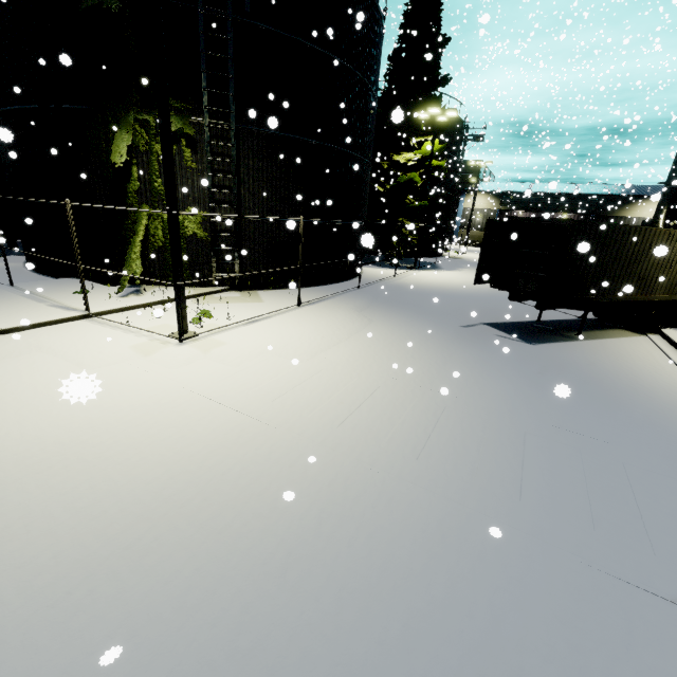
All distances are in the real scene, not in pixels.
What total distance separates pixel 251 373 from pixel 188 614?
476cm

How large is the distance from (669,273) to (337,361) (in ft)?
40.9

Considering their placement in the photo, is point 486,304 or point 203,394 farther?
point 486,304

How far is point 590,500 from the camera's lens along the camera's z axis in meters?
4.58

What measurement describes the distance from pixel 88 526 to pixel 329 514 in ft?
8.68

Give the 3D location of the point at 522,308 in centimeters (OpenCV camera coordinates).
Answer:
(841, -138, 1552)

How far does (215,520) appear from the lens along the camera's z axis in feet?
12.7

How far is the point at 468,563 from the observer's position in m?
3.61

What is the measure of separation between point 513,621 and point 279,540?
2366 mm

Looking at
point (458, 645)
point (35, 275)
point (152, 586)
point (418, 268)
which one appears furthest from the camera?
point (418, 268)

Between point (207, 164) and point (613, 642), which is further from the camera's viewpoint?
point (207, 164)

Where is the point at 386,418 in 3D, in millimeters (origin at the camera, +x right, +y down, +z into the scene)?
(872, 1447, 6133)

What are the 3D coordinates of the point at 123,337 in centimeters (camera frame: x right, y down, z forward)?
(-541, -1, 851)

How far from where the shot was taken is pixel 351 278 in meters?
19.0

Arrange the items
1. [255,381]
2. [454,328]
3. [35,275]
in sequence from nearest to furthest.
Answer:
[255,381], [454,328], [35,275]

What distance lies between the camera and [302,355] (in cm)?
837

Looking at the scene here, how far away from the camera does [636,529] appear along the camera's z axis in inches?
165

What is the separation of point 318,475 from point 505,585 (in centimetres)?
240

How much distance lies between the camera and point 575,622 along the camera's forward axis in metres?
3.14

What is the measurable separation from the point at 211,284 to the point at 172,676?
41.9 feet

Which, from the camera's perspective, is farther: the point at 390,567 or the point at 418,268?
the point at 418,268

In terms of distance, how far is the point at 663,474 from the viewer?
17.1ft

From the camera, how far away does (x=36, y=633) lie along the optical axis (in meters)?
2.77
